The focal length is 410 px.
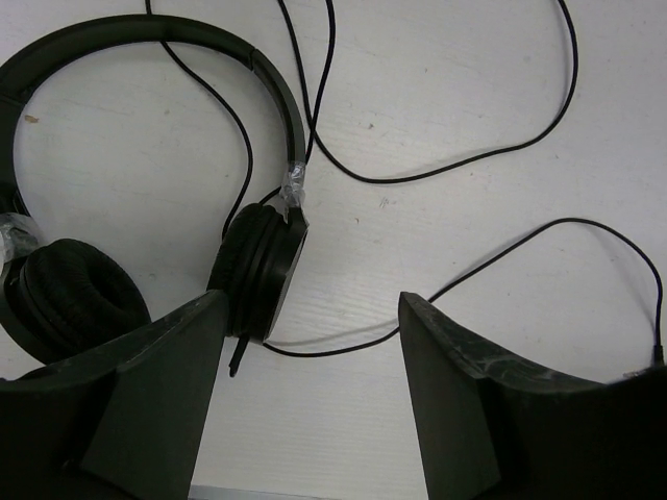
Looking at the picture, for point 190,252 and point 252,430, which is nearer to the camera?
point 190,252

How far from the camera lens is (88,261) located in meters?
0.193

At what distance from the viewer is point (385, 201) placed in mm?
248

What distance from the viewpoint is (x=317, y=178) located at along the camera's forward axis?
24.1 cm

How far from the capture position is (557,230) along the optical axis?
0.264 meters

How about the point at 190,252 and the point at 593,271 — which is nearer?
the point at 190,252

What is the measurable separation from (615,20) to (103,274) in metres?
0.327

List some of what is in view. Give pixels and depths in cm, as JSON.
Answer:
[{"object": "black headband", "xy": [156, 36], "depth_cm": 21.2}, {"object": "headphones", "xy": [255, 260], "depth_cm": 18.1}]

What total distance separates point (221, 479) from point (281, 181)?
0.646ft

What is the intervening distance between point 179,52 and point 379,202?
0.459 ft

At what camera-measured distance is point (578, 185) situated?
0.856 feet

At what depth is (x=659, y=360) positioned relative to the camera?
28.8cm

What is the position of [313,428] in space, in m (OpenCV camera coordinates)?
(-0.008, 0.114, 0.267)

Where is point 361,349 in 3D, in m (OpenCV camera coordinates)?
(0.023, 0.061, 0.262)

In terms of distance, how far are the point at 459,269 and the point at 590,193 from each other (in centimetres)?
10.0

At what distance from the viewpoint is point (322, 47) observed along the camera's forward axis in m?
0.229

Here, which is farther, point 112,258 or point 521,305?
point 521,305

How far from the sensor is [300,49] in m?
0.228
